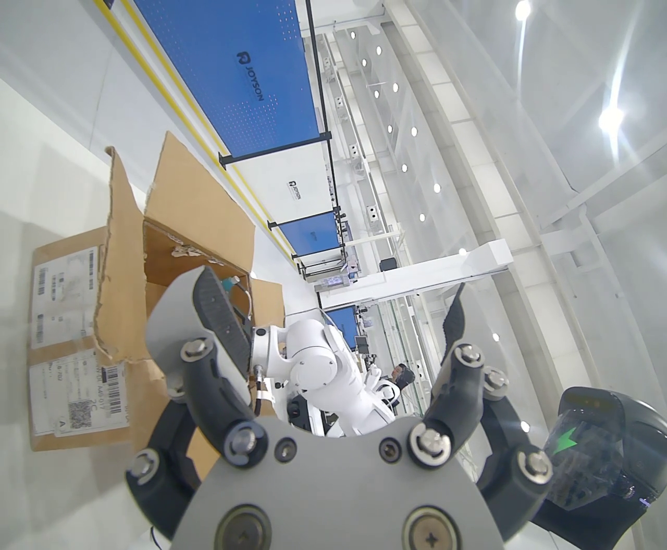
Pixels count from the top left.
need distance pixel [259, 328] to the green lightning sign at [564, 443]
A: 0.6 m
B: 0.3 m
A
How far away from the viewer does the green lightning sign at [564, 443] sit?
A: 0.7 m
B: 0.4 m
B
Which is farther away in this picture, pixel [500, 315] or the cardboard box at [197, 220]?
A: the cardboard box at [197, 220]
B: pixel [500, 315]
B
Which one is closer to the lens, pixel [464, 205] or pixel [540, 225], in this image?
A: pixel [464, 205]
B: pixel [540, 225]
B
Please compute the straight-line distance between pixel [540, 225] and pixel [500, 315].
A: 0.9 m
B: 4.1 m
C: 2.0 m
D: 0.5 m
C
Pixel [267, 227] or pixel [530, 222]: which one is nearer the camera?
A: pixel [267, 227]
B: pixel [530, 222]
A
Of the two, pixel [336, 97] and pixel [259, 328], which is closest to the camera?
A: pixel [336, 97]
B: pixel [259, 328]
B
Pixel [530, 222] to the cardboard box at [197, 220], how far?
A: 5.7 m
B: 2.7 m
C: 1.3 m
A
